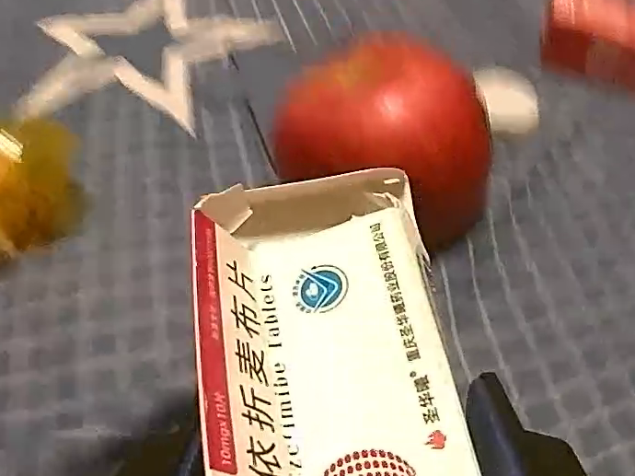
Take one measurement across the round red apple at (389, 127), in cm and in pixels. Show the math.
Actual span ≈ 7.1 cm
Edge pixels: (292, 82), (488, 173)
Span in the image = √((488 - 292)² + (173 - 82)²) = 216 px
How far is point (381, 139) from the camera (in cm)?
16.6
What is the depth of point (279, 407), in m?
0.109
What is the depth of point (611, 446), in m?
0.144
